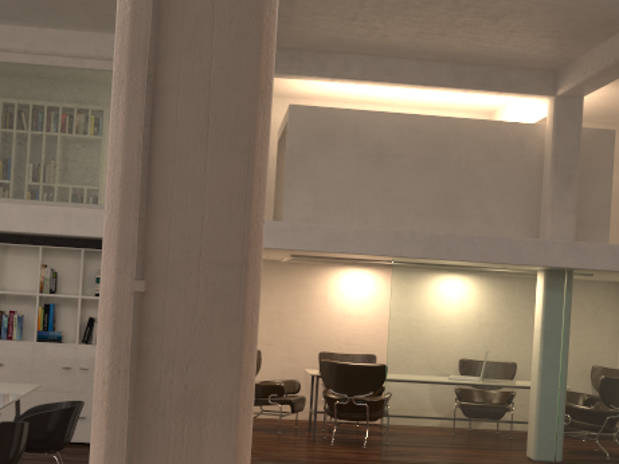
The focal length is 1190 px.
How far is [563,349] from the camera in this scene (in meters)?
15.6

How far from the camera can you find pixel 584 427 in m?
15.6

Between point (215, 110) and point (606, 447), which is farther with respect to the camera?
point (606, 447)

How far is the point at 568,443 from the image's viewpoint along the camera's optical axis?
1552 centimetres

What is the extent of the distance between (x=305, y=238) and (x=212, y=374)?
11.9m

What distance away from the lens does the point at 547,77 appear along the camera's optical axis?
16.3m

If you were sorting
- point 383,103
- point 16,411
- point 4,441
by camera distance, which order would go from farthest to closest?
point 383,103 → point 16,411 → point 4,441

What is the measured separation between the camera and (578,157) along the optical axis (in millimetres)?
16232

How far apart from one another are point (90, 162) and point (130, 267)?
42.8ft

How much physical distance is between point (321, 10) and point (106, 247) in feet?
35.9

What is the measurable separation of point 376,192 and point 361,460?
12.4 feet

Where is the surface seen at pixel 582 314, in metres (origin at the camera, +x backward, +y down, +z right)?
(-15.63, 1.09, 3.61)

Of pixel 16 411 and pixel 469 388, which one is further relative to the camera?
pixel 469 388

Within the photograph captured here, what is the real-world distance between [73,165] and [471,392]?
19.8 feet

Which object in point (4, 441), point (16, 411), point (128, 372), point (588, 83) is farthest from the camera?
point (588, 83)

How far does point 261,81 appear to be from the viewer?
3.12 m

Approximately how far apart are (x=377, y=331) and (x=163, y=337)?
16.9 meters

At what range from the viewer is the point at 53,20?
15.2m

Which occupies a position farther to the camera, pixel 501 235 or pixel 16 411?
pixel 501 235

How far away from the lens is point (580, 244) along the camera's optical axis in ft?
50.1

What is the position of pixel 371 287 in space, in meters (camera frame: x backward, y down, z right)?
(-19.89, 0.94, 1.04)

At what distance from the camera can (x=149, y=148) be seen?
10.1 feet

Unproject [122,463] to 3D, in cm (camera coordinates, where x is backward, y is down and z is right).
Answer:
(-304, 59, -48)
